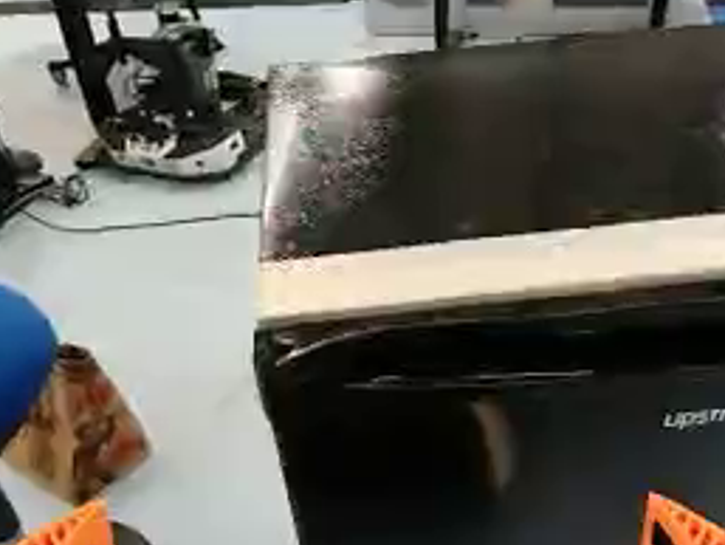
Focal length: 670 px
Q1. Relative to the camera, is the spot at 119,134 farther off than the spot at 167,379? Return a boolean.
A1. true

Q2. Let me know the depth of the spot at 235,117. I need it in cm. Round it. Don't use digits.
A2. two hundred forty-four centimetres

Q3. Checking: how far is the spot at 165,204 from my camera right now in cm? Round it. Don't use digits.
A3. two hundred twenty-six centimetres

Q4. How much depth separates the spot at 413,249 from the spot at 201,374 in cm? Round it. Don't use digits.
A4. one hundred sixteen centimetres

